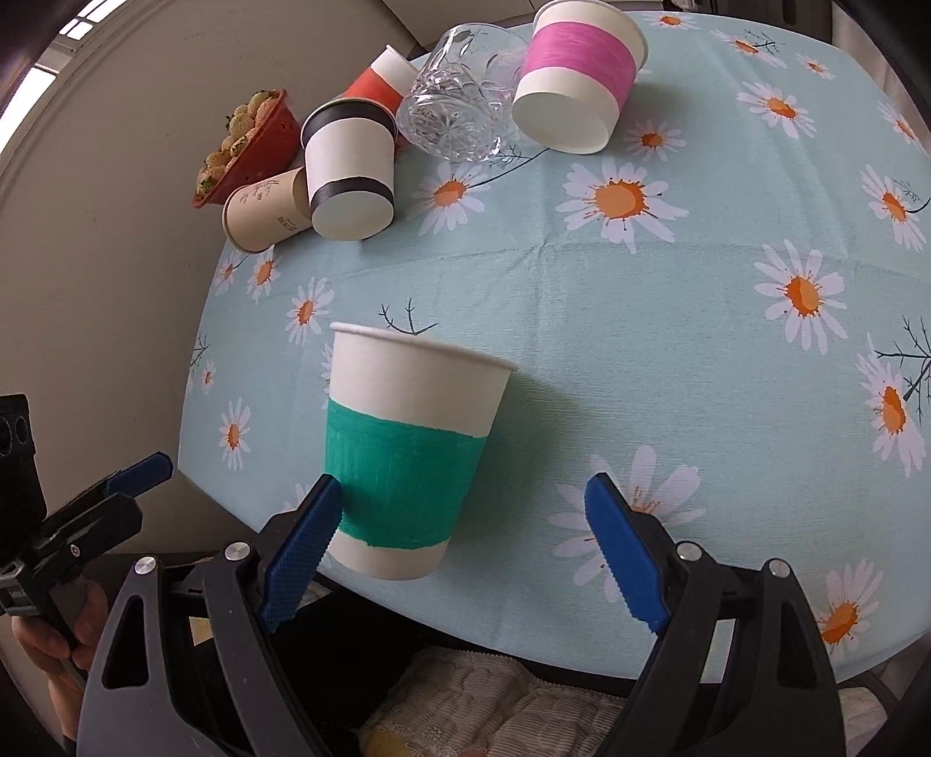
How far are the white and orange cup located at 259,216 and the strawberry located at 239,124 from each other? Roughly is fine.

Approx. 22 cm

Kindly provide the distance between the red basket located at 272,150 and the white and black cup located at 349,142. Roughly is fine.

Approx. 21 cm

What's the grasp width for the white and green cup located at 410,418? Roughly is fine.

Approx. 6 cm

